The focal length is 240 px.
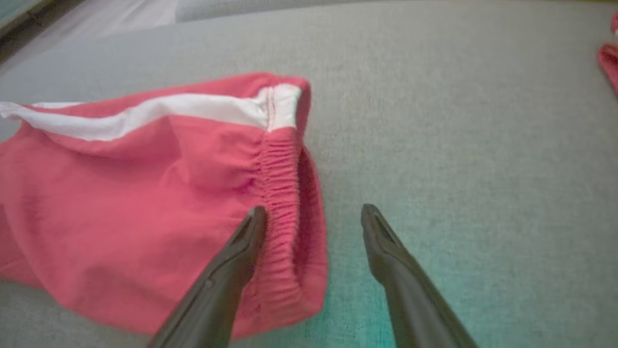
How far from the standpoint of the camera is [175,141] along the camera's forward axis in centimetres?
14.3

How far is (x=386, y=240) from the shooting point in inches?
3.36

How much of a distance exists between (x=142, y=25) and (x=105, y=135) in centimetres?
169.8

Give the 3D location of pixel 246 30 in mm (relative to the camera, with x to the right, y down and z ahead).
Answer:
(-73, -188, 270)

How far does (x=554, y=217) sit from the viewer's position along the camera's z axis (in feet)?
0.399

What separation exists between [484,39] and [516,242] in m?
0.188

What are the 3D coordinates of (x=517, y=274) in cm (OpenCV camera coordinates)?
(10.1, 4.0, 11.3)

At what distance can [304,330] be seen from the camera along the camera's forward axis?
116 mm

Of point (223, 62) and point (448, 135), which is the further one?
point (223, 62)

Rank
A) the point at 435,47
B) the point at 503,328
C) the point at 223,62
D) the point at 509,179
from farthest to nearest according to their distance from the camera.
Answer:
the point at 223,62 → the point at 435,47 → the point at 509,179 → the point at 503,328

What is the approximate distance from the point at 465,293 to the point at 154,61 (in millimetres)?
342

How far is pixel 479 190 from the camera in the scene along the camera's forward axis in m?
0.133

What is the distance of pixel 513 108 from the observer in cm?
15.9

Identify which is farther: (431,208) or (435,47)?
(435,47)

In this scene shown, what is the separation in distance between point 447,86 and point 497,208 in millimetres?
99

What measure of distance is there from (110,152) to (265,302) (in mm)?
151

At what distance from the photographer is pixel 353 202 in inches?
5.45

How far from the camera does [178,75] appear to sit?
0.230 m

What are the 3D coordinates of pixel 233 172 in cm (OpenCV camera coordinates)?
(-3.6, -1.0, 11.3)

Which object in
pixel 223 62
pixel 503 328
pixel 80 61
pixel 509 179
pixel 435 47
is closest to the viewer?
pixel 503 328

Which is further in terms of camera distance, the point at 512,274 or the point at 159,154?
the point at 159,154

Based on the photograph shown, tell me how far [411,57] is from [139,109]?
0.688 feet

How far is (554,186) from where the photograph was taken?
12.9 cm
